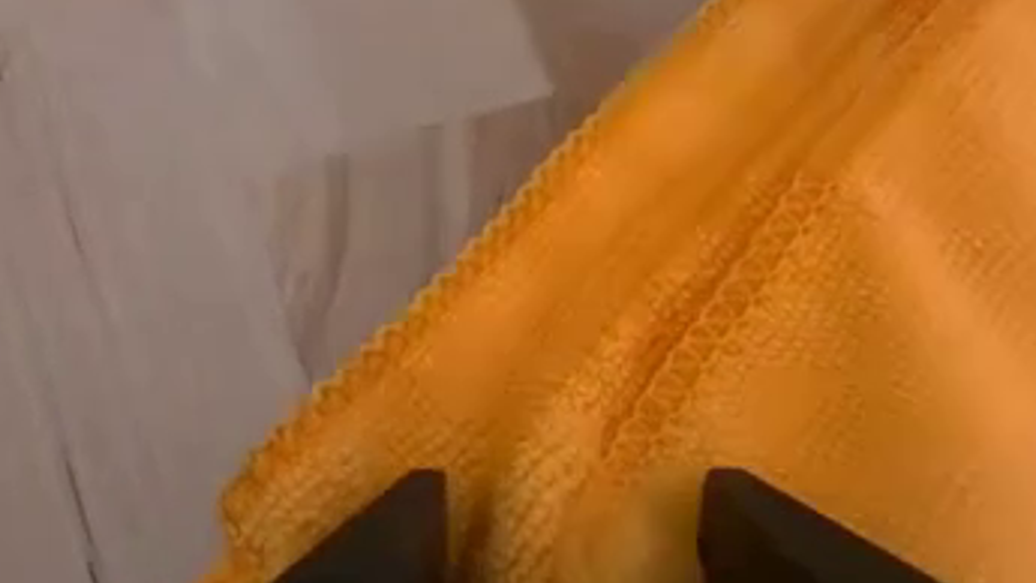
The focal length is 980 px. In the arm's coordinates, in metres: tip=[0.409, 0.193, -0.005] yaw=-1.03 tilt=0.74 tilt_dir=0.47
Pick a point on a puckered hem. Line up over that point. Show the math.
Puckered hem: at (602, 443)
Where the gripper would land: (596, 505)
Error right in the picture: about 0.000 m
Error up in the picture: about 0.006 m
Picture right, in the arm's axes = (cos(yaw), sin(yaw)) = (cos(-1.03), sin(-1.03)) = (0.515, -0.857)
Picture up, in the arm's axes = (-sin(yaw), cos(yaw)) = (0.857, 0.515)
Move = error right * picture right + error up * picture up = 0.000 * (0.515, -0.857) + 0.006 * (0.857, 0.515) = (0.005, 0.003) m
Goal = tip + move = (0.409, 0.193) + (0.005, 0.003) = (0.414, 0.196) m
Length of the move = sqrt(0.005^2 + 0.003^2) = 0.006 m
Lined up before the move (within 0.02 m)? 0.006 < 0.02, so yes
